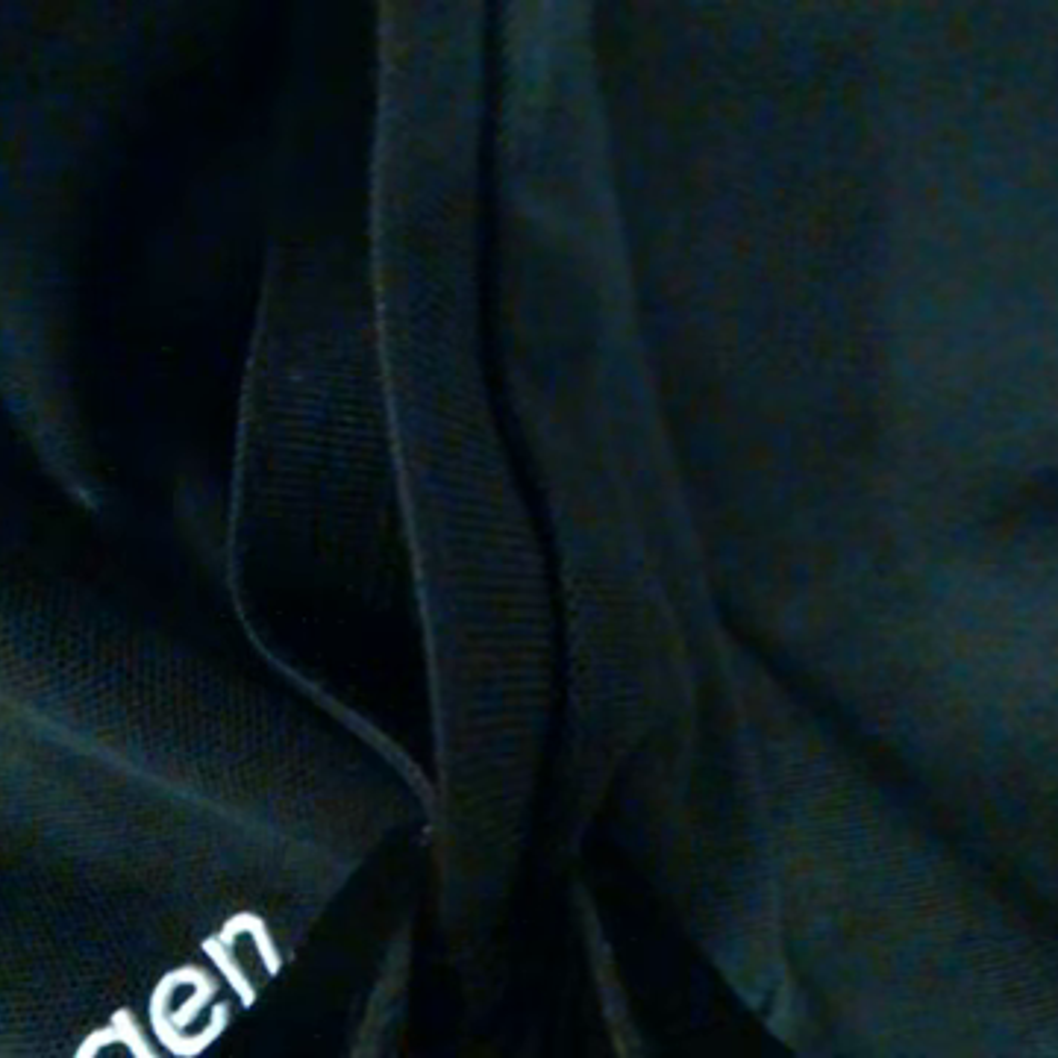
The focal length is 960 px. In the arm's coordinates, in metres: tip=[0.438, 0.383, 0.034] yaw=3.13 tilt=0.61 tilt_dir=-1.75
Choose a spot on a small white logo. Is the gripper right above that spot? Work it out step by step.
Small white logo: pixel (192, 1015)
Where the gripper would land: (464, 827)
Offset right in the image ≈ -0.035 m
Offset up in the image ≈ -0.023 m
Image right, in the arm's axes = (cos(yaw), sin(yaw)) = (cos(3.13), sin(3.13)) = (-1.000, 0.012)
Image up, in the arm's axes = (-sin(yaw), cos(yaw)) = (-0.012, -1.000)
Move = offset right * image right + offset up * image up = -0.035 * (-1.000, 0.012) + (-0.023) * (-0.012, -1.000) = (0.035, 0.023) m
New position = tip + move = (0.438, 0.383) + (0.035, 0.023) = (0.473, 0.406) m
Length of the move = sqrt(0.035^2 + 0.023^2) = 0.042 m
Lined up (within 0.02 m)? 0.042 >= 0.02, so no
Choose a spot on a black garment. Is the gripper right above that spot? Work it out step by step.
Black garment: pixel (321, 721)
Where the gripper would land: (464, 827)
Offset right in the image ≈ -0.019 m
Offset up in the image ≈ 0.014 m
Image right, in the arm's axes = (cos(yaw), sin(yaw)) = (cos(3.13), sin(3.13)) = (-1.000, 0.012)
Image up, in the arm's axes = (-sin(yaw), cos(yaw)) = (-0.012, -1.000)
Move = offset right * image right + offset up * image up = -0.019 * (-1.000, 0.012) + 0.014 * (-0.012, -1.000) = (0.019, -0.014) m
New position = tip + move = (0.438, 0.383) + (0.019, -0.014) = (0.457, 0.369) m
Length of the move = sqrt(0.019^2 + (-0.014)^2) = 0.024 m
Lined up (within 0.02 m)? 0.024 >= 0.02, so no
